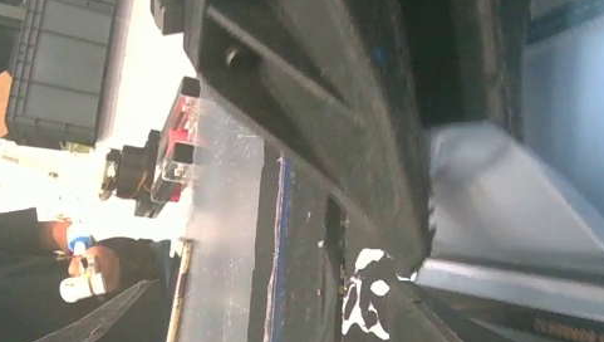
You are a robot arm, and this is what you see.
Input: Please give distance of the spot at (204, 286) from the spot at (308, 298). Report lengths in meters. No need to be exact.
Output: Just about 0.29 meters.
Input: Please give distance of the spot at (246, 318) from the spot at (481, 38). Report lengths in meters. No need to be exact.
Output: Just about 0.32 meters.
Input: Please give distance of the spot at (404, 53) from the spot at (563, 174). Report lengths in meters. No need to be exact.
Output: Just about 0.05 meters.
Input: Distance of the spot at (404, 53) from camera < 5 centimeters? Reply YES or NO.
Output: NO
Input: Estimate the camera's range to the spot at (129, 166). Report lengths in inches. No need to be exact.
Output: Roughly 42 inches.
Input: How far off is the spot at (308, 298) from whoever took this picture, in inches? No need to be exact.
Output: Its depth is about 12 inches.
